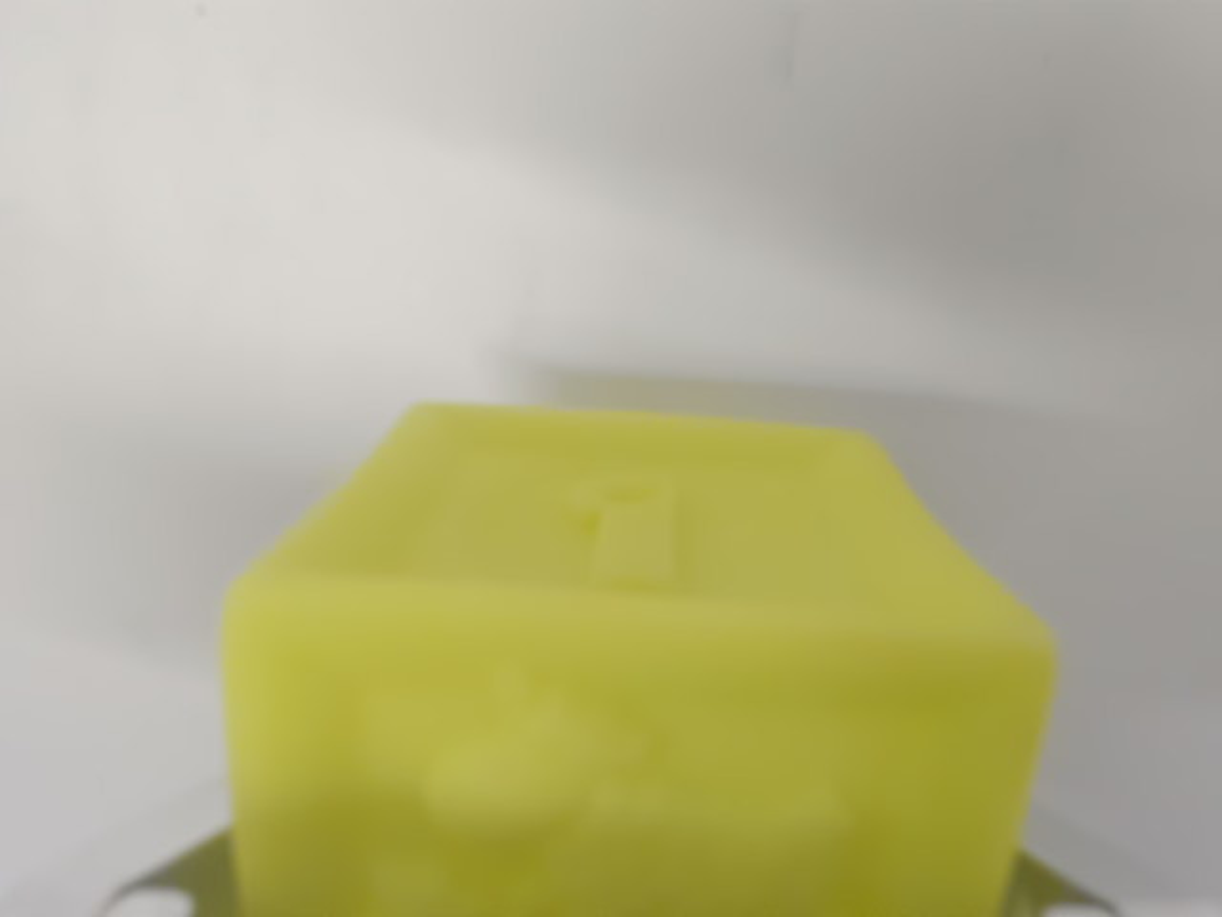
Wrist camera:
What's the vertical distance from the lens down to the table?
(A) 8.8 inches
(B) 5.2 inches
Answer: B
